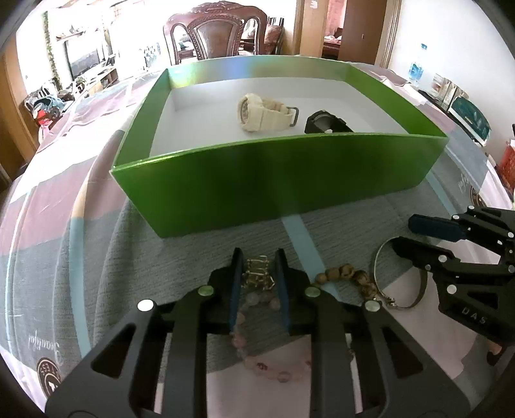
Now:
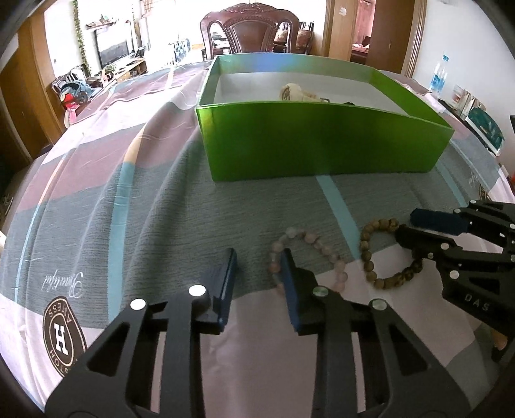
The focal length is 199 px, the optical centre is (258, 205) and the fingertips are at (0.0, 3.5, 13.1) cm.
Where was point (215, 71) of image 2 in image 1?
[161, 88]
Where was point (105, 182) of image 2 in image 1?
[61, 235]
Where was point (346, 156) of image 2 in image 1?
[318, 192]
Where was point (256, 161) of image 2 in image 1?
[205, 212]
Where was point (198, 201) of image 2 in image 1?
[147, 265]
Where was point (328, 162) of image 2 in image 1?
[296, 200]
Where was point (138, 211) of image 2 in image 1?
[91, 274]
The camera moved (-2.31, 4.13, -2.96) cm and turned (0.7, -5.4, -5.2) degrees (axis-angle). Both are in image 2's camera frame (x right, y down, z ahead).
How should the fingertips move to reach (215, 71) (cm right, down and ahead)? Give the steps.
Same point in image 1: (161, 88)
Lens distortion: too large to triangulate
Estimated depth: about 20.6 cm
Right of the camera: about -5.5 cm
Down from the camera: about -16.8 cm
From the fingertips = (right, down, depth) - fingertips = (-5.5, -16.8, 20.6) - (0.0, 3.5, 13.1) = (-5.5, -20.3, 7.5) cm
If I closed now, would that point be between the fingertips? no
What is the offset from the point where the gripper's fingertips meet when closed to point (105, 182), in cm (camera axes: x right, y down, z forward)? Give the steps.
Same point in image 1: (61, 235)
Lens distortion: too large to triangulate
Estimated depth: about 17.7 cm
Right of the camera: about -17.6 cm
Down from the camera: about -2.6 cm
From the fingertips = (right, down, depth) - fingertips = (-17.6, -2.6, 17.7) - (0.0, 3.5, 13.1) = (-17.6, -6.1, 4.6) cm
If I closed now, would that point be between the fingertips? no
